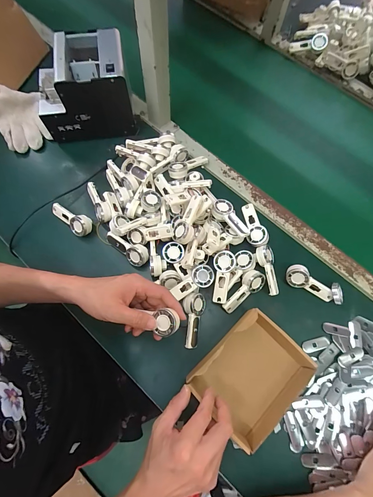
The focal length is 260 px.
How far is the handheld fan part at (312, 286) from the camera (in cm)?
47.9
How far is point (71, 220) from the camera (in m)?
0.50
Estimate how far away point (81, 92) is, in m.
0.47
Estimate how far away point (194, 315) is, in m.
0.44
